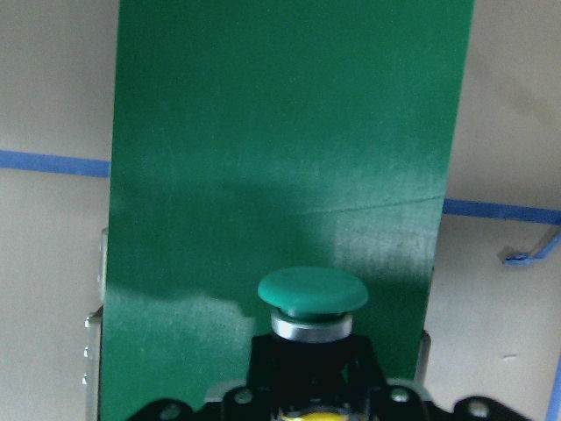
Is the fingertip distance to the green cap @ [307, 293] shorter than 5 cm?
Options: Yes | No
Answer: Yes
